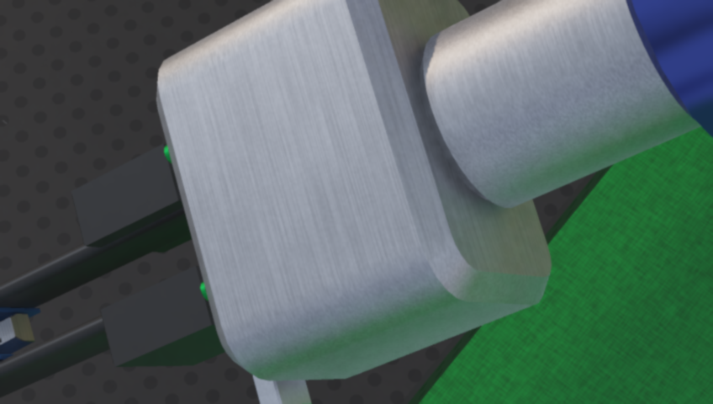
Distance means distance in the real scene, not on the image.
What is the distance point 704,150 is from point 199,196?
4.302 ft

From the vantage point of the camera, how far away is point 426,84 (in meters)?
0.33

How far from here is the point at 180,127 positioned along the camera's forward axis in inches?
13.79

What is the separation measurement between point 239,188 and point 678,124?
96 millimetres

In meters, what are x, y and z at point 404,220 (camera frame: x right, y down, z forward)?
(0.010, 0.004, 0.318)

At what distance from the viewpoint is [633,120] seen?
312 millimetres

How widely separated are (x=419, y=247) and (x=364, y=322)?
0.02m

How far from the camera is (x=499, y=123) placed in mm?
319

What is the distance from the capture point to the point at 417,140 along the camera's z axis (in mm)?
323

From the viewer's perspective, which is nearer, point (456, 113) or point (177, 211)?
point (456, 113)

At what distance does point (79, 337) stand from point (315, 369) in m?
0.07

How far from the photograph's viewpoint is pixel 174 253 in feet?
2.03

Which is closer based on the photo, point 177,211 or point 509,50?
point 509,50

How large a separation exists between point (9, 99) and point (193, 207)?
31.9 cm

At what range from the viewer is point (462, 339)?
61.1cm

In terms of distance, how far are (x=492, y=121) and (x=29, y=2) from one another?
0.39 meters

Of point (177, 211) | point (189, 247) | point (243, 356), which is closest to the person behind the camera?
point (243, 356)

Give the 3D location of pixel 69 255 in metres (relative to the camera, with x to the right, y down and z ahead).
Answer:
(-0.073, 0.014, 0.390)

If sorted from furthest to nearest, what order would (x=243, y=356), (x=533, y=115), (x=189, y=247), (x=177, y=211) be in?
(x=189, y=247), (x=177, y=211), (x=243, y=356), (x=533, y=115)

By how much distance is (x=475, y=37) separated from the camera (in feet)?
1.06

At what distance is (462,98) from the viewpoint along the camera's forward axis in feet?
1.06

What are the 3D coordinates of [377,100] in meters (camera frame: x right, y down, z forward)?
(0.004, -0.021, 0.324)
